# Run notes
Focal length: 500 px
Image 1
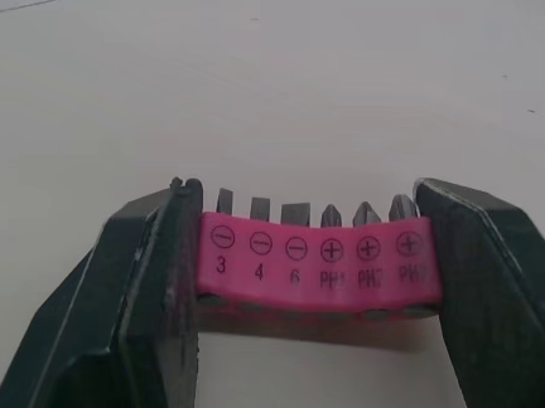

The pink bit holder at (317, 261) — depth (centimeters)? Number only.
9.2
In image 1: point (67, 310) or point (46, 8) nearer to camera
point (67, 310)
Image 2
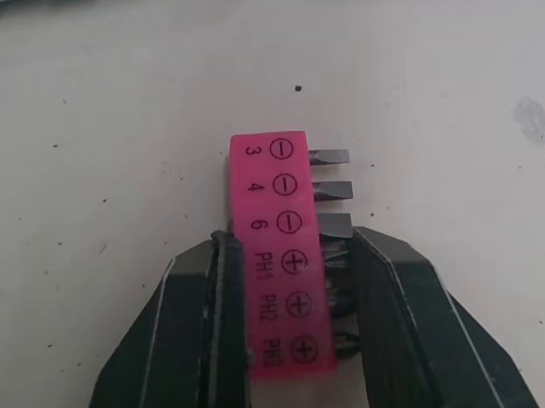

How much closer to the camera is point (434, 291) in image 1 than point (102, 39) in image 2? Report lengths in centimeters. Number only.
2.9
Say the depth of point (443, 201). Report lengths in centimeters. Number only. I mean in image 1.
8.5
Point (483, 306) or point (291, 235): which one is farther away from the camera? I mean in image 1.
point (291, 235)
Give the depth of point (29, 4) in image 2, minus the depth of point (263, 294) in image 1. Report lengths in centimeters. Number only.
3.1
